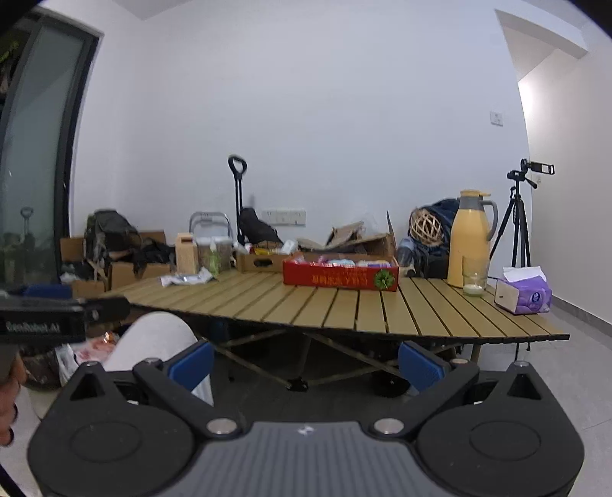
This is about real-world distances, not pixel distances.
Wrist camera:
* **straight-line distance the spot at x=473, y=95 to the spot at x=88, y=255:** 2.54 m
* **distance from camera to the spot at x=88, y=255:** 1.40 m
* **depth reading for the spot at x=448, y=319:** 0.53 m
* **the spot at x=316, y=40 or the spot at x=107, y=198 nearer camera:** The spot at x=316, y=40
* **the spot at x=448, y=319 to the spot at x=444, y=134 straight line:** 1.28 m
* **range the spot at x=316, y=40 to the spot at x=107, y=198:** 1.83 m
* **measured depth of the spot at x=444, y=134:** 1.32 m
* **distance from camera to the spot at x=473, y=95:** 1.22 m
